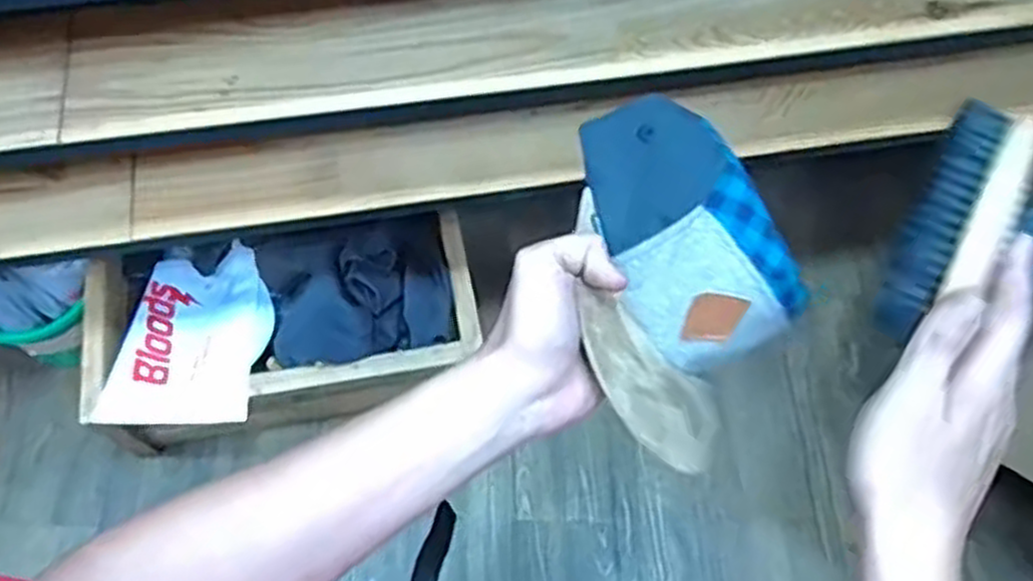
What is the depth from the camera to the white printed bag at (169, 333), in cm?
137.5
